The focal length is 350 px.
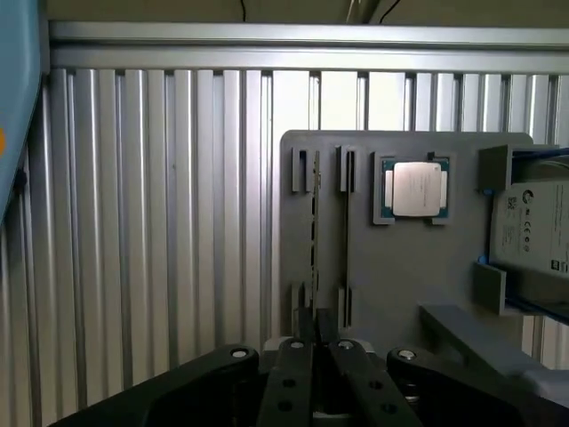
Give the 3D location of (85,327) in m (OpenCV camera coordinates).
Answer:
(-0.170, 0.094, 0.297)

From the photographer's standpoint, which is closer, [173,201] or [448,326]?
[448,326]

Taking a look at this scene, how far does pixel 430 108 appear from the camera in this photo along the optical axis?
0.948 feet

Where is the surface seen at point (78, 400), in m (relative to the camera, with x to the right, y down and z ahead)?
(-0.178, 0.159, 0.300)

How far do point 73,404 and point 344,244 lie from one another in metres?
0.27

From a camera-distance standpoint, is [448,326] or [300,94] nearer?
[448,326]

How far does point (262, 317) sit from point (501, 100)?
27.4cm

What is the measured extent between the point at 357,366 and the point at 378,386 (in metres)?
0.01

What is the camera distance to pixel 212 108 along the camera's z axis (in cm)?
29.0

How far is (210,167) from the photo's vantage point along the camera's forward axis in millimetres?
292

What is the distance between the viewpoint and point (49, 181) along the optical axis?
0.29 metres

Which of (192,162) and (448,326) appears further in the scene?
(192,162)

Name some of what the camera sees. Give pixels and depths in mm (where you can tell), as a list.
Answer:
- grey holder (391, 268): 287 mm
- hard drive (535, 235): 232 mm
- silver processor (417, 189): 270 mm
- ram (313, 233)

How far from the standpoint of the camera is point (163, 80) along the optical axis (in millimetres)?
286

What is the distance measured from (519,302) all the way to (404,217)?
0.10m

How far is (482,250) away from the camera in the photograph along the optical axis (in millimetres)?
287

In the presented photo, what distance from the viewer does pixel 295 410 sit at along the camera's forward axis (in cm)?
7.3

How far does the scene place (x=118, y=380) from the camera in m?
0.30
